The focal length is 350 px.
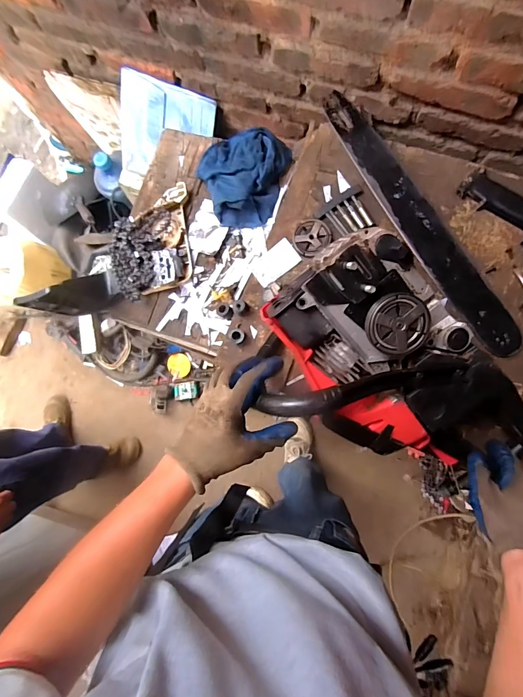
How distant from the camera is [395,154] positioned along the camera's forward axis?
60.2 centimetres

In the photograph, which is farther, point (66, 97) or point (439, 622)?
point (439, 622)

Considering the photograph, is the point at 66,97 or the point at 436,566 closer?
the point at 66,97

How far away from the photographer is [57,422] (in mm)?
1467

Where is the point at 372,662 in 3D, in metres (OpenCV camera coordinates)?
(0.092, 0.260, 0.291)

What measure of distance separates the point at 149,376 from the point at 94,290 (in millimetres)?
883

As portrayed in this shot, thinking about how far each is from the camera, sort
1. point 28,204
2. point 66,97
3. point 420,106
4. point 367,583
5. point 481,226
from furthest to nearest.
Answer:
point 28,204 > point 66,97 > point 420,106 > point 481,226 > point 367,583

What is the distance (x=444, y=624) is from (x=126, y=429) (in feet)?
4.498

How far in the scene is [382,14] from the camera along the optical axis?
0.577 meters

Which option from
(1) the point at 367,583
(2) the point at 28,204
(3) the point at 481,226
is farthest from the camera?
(2) the point at 28,204

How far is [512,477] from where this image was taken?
1.411 feet

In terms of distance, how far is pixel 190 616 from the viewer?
30.8 cm

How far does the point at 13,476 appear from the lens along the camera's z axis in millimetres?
897

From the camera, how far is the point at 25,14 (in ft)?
2.815

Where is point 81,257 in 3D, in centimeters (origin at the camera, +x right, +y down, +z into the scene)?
(-70.4, -35.7, 137.5)

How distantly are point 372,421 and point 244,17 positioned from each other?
772mm

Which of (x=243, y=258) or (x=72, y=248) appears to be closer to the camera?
(x=243, y=258)

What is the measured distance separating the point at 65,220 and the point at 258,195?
41.59 inches

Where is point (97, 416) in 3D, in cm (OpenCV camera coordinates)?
(-70.9, 29.4, 151.7)

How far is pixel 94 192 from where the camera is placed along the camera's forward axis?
1.324 meters

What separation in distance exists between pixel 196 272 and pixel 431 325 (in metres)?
0.396

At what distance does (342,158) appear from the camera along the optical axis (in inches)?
24.47

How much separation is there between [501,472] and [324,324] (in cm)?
29.4
